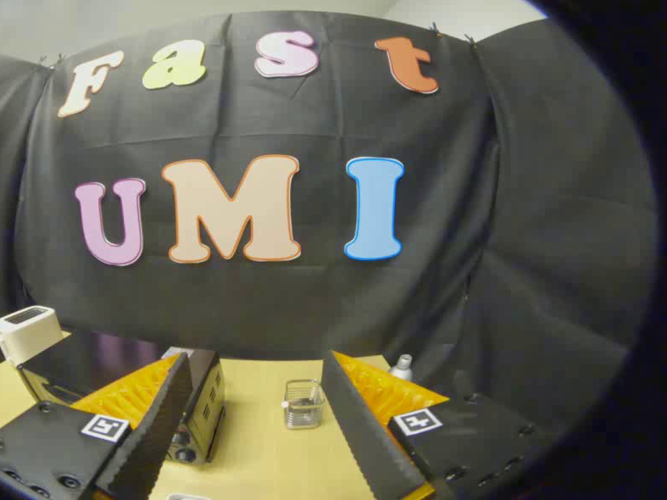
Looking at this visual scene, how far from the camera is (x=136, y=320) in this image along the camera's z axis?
67.7 cm

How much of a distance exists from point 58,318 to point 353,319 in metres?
1.073

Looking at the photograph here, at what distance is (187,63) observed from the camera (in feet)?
1.833

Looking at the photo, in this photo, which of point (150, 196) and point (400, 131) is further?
point (400, 131)

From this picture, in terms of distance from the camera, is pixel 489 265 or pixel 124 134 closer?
pixel 124 134

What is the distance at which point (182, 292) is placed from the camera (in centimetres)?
68.4

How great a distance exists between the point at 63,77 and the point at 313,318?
1.415m

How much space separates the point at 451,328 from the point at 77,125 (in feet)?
4.973

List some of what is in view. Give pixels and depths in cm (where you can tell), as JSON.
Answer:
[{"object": "small pale pop-up toaster", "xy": [26, 333]}, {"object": "dark boxy toaster oven", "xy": [201, 413], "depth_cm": 32.6}, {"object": "small clear glass jar", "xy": [302, 403]}, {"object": "light wooden table", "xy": [270, 456]}, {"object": "black cloth wall", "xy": [253, 303], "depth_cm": 72.0}]

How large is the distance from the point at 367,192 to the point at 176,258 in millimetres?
549

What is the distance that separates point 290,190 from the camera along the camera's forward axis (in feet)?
2.222

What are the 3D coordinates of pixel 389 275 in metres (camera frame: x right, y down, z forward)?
(0.159, 0.079, 0.765)

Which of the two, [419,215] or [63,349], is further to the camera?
[419,215]

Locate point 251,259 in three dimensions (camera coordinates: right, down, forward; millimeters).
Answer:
(-211, 30, 696)

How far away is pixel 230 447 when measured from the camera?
0.378m

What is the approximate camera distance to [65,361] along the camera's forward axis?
0.894 feet

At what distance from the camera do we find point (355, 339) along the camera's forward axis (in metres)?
0.789

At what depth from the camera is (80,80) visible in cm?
48.4
